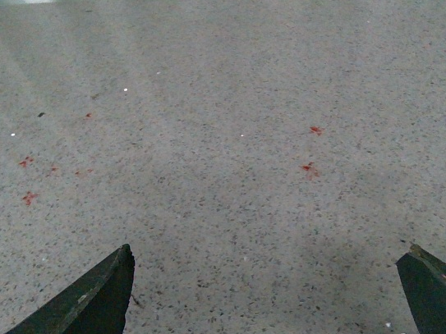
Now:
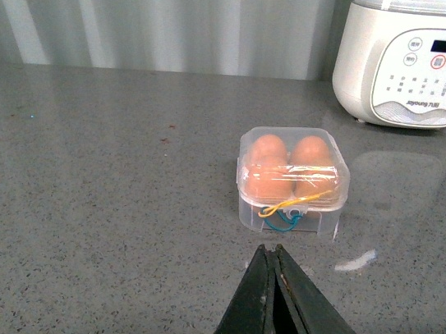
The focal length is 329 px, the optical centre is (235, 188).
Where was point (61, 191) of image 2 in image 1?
[169, 308]
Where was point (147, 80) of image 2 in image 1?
[255, 13]
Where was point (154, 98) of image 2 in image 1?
[272, 55]
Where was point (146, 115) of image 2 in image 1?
[269, 101]
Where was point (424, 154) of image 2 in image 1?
out of view
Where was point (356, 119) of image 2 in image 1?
out of view
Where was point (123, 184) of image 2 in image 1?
[261, 292]
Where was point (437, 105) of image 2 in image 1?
out of view
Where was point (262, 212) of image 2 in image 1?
out of view
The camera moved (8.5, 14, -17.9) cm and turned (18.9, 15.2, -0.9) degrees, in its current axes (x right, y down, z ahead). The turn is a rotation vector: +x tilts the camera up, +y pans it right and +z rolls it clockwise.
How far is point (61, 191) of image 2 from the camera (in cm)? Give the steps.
In image 1: (169, 308)
Lens distortion: small
Corrected for the turn = (169, 308) rotated by (-18.9, -15.2, 0.9) degrees = (39, 476)
Parallax in y = 476 − 191 = 285 px
Pixels from centre = 476 − 188 = 288 px
Depth = (focal length × move down − pixels from centre × move ahead) / parallax = (329 × 14 − 288 × (-17.9)) / 285 = (4606 − (-5155.2)) / 285 = 9761.2 / 285 = 34.2 cm
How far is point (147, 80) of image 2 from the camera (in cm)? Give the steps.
In image 1: (255, 13)
Lens distortion: small
Corrected for the turn = (255, 13) rotated by (-18.9, -15.2, 0.9) degrees = (170, 134)
Parallax in y = 134 − 80 = 54 px
Pixels from centre = 134 − 188 = -54 px
Depth = (focal length × move down − pixels from centre × move ahead) / parallax = (329 × 14 − (-54) × (-17.9)) / 54 = (4606 − 966.6) / 54 = 3639.4 / 54 = 67.4 cm
